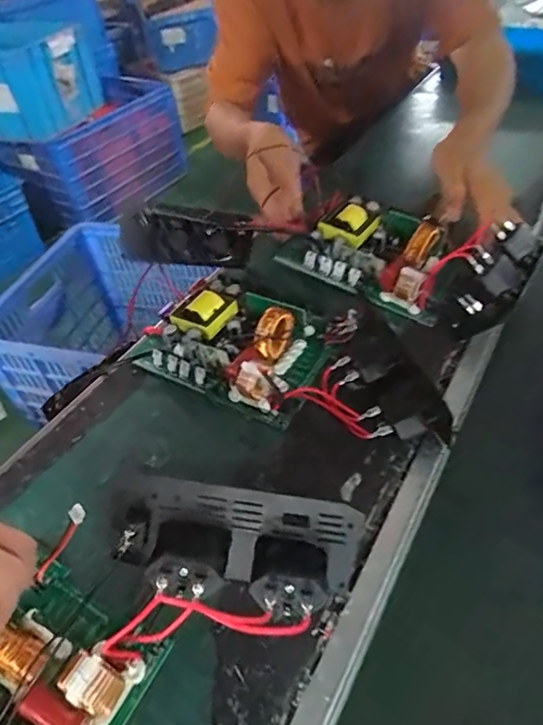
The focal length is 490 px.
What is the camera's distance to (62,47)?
159.6 cm

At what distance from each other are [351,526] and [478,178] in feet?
1.228

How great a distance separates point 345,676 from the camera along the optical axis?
0.868ft

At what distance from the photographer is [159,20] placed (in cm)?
219.9

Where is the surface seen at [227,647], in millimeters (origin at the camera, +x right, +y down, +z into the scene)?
(-24, 157, 275)

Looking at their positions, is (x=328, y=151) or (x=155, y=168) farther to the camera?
(x=155, y=168)

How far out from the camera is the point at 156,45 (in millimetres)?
2375

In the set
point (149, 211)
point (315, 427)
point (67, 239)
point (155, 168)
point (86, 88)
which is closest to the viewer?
point (315, 427)

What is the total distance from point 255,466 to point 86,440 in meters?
0.139

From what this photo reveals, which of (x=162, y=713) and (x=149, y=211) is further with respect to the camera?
(x=149, y=211)

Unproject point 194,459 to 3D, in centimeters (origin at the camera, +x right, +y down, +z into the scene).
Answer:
(-5.8, 7.2, 37.0)

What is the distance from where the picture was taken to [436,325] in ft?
1.361

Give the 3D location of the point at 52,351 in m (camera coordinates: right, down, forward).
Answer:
(-0.422, -0.021, 0.940)

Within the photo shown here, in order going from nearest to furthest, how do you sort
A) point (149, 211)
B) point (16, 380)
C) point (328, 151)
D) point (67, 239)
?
point (149, 211), point (328, 151), point (16, 380), point (67, 239)

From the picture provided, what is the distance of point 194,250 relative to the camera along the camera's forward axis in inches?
18.39

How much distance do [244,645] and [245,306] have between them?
271 millimetres

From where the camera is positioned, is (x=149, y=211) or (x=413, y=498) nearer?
(x=413, y=498)

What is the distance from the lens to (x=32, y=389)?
1.068 metres

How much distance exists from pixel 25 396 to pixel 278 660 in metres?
0.995

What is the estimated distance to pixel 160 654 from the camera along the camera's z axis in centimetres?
27.6

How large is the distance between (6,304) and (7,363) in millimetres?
158

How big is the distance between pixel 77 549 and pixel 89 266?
111.1cm

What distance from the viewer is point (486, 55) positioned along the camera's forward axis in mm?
538
